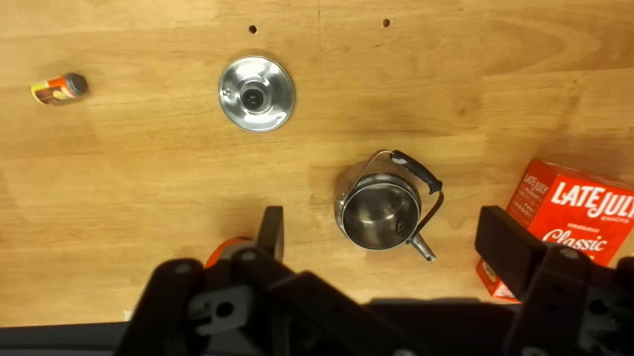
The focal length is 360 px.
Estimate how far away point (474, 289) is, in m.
0.60
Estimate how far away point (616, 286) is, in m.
0.11
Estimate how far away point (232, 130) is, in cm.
48.5
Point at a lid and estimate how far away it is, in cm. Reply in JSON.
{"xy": [237, 108], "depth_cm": 46.1}
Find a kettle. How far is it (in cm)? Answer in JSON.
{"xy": [367, 223], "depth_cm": 48.6}
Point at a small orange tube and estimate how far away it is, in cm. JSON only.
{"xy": [59, 88], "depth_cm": 43.4}
